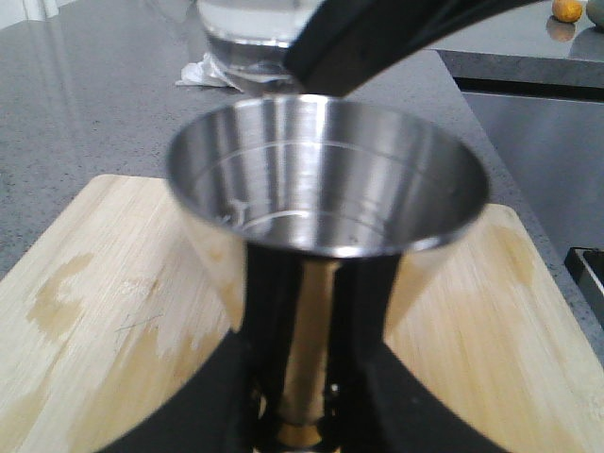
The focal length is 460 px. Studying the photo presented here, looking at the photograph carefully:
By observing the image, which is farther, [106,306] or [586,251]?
[586,251]

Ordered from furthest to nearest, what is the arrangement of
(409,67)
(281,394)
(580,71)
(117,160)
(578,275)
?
1. (580,71)
2. (409,67)
3. (117,160)
4. (578,275)
5. (281,394)

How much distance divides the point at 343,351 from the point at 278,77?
0.064 meters

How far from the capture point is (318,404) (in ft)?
0.258

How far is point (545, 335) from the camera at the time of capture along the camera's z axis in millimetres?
214

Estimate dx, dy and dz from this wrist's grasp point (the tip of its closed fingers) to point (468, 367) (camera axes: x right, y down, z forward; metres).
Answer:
(0.070, 0.034, 0.081)

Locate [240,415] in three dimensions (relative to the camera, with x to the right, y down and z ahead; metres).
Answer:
(-0.009, 0.030, 0.068)

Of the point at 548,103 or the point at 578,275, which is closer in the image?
the point at 578,275

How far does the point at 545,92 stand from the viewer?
0.709m

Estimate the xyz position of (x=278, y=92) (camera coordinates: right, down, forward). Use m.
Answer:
(-0.006, -0.027, 0.110)

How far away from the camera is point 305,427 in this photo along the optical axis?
0.277 feet

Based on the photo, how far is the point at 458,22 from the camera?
102 millimetres

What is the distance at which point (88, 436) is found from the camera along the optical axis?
16.4cm

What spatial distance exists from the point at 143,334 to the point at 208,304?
31mm

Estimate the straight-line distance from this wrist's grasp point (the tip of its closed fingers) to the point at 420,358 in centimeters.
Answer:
10.2

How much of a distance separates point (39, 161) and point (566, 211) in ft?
2.621

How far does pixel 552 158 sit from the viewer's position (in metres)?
0.760

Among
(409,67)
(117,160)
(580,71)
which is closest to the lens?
(117,160)

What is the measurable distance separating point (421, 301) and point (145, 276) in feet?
0.447

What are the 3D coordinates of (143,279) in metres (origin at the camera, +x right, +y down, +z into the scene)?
(-0.078, 0.036, 0.230)

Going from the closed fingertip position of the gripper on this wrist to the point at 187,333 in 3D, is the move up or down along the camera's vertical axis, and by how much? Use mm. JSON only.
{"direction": "down", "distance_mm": 22}

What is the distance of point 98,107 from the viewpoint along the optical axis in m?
0.450

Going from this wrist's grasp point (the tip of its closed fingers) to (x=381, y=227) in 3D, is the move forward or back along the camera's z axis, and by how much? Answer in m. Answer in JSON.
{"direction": "back", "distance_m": 0.026}

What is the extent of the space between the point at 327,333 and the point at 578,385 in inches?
7.03

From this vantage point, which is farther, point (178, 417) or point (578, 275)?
point (578, 275)

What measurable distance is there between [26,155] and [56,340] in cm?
22.2

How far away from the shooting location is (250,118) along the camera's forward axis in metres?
0.084
